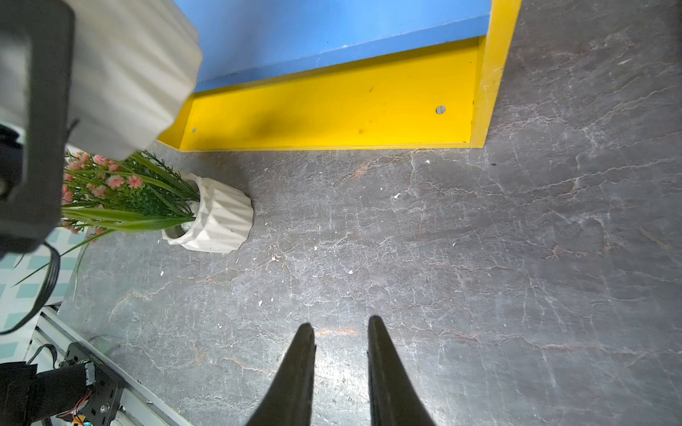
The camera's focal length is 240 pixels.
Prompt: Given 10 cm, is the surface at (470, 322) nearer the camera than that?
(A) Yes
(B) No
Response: B

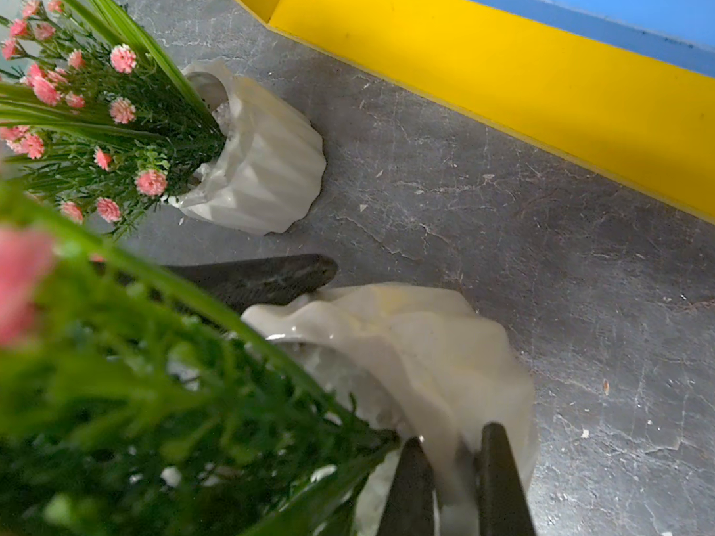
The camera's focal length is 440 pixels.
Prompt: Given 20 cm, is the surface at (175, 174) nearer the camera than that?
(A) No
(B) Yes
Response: A

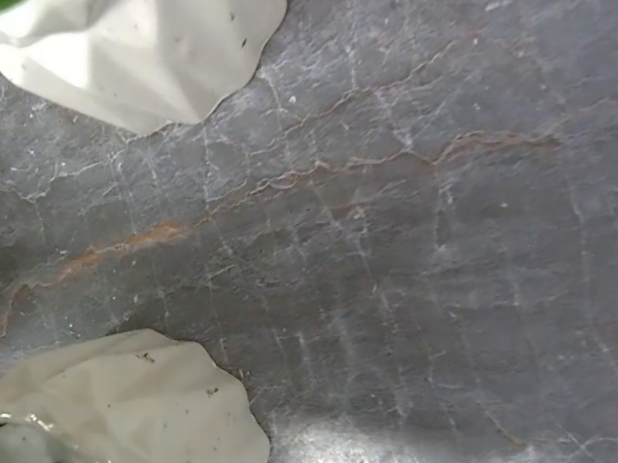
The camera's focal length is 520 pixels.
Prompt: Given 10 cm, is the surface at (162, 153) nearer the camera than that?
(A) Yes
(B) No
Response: B

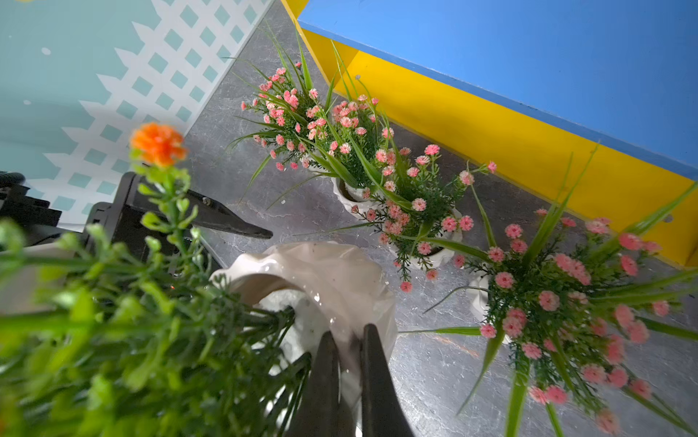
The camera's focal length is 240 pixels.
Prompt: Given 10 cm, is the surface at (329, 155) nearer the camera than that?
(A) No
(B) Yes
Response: A

